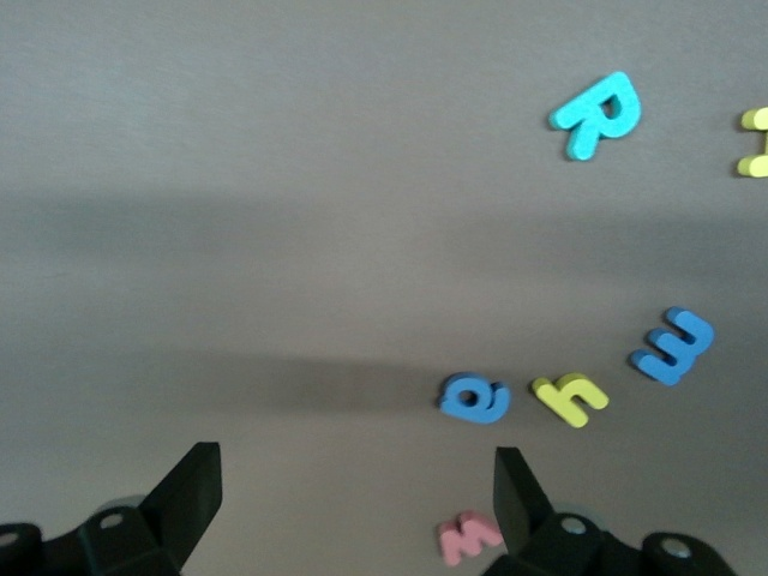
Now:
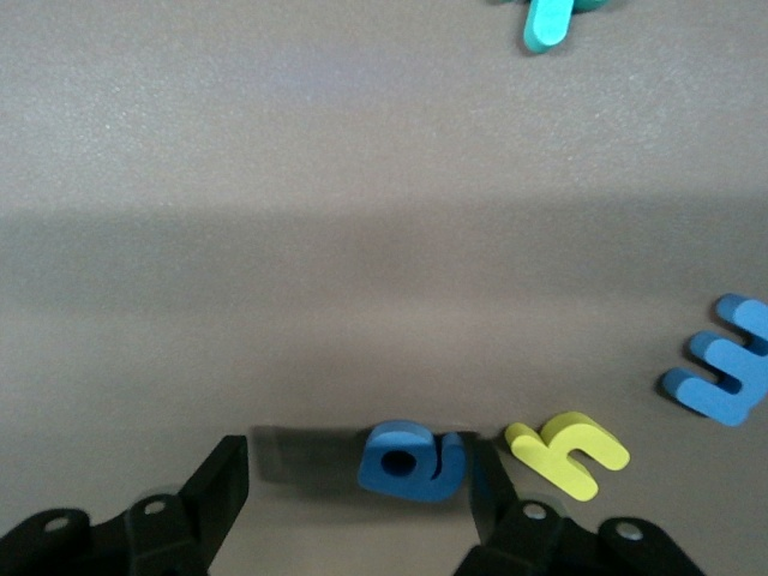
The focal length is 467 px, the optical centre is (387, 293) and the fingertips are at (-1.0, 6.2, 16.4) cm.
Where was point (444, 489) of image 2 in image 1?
[495, 414]
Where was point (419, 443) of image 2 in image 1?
[481, 387]
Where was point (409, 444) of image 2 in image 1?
[475, 387]
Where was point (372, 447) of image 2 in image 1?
[451, 388]
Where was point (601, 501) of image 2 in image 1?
[589, 427]
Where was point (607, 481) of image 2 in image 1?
[594, 416]
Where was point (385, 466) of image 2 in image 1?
[460, 400]
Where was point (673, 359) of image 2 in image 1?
[638, 343]
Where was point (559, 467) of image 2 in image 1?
[565, 406]
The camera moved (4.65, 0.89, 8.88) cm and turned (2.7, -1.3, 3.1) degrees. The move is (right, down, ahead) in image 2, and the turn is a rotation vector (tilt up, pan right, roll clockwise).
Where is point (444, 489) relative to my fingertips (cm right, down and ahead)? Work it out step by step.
In image 1: (495, 414)
Lens distortion: small
Corrected for the turn = (495, 414) rotated by (-2.7, 1.3, -3.1) degrees = (515, 432)
Parallax in x = 515 − 444 = 71 px
Pixels from centre = 515 − 387 = 128 px
Depth = (focal length × move right − pixels from centre × move ahead) / parallax = (467 × 4.65 − 128 × 8.88) / 71 = (2171.55 − 1136.64) / 71 = 1034.91 / 71 = 14.6 cm
Right of the camera = (x − centre x) × depth / focal length = (444 − 387) × 14.6 / 467 = 1.8 cm
Down from the camera = (y − centre y) × depth / focal length = (489 − 293) × 14.6 / 467 = 6.1 cm
From the fingertips = (right, down, depth) − fingertips = (1.8, 6.1, 14.6) − (-1.0, 6.2, 16.4) = (2.8, -0.1, -1.8) cm
Between the fingers? maybe
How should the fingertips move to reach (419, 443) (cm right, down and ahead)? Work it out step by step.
In image 1: (481, 387)
Lens distortion: small
Corrected for the turn = (481, 387) rotated by (-2.7, 1.3, -3.1) degrees = (499, 405)
Parallax in x = 499 − 419 = 80 px
Pixels from centre = 499 − 387 = 112 px
Depth = (focal length × move right − pixels from centre × move ahead) / parallax = (467 × 4.65 − 112 × 8.88) / 80 = (2171.55 − 994.56) / 80 = 1176.99 / 80 = 14.7 cm
Right of the camera = (x − centre x) × depth / focal length = (419 − 387) × 14.7 / 467 = 1.0 cm
Down from the camera = (y − centre y) × depth / focal length = (443 − 293) × 14.7 / 467 = 4.7 cm
From the fingertips = (right, down, depth) − fingertips = (1.0, 4.7, 14.7) − (-1.0, 6.2, 16.4) = (2.0, -1.5, -1.7) cm
Between the fingers? maybe
